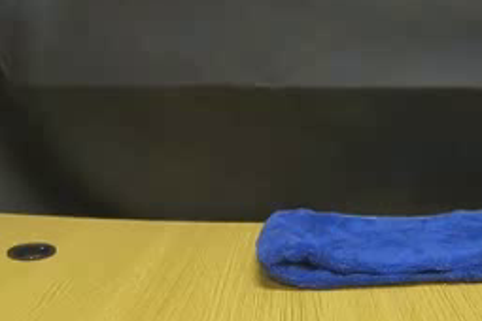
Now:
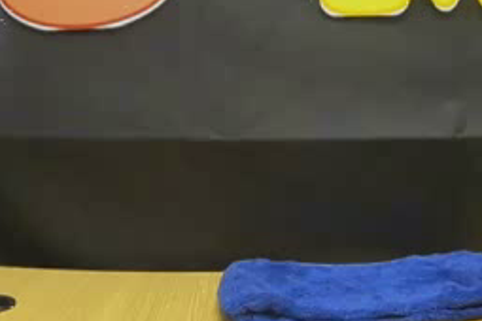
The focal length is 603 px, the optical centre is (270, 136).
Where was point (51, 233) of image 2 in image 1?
[101, 179]
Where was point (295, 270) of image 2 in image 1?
[337, 222]
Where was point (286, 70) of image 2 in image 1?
[334, 18]
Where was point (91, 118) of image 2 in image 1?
[138, 67]
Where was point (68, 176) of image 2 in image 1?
[115, 126]
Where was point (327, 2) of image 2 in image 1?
out of view
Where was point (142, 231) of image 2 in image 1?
[188, 181]
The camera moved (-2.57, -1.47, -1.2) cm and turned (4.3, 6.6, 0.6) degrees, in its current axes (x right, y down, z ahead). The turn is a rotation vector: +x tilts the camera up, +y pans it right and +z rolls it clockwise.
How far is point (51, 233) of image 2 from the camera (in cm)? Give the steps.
Same point in image 1: (101, 179)
Lens distortion: too large to triangulate
Estimated depth: about 73.0 cm
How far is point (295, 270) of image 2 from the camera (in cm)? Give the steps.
Same point in image 1: (337, 222)
Lens distortion: too large to triangulate
Estimated depth: about 62.9 cm
